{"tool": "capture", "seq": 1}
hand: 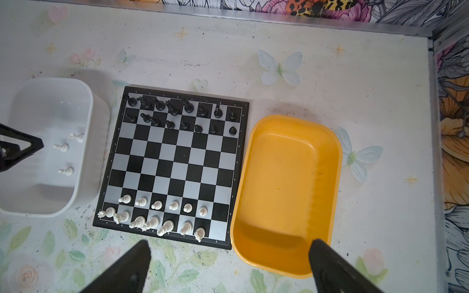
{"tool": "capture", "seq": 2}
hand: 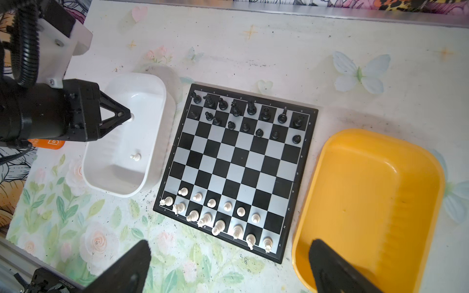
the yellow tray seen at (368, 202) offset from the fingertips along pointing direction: 16.5 cm
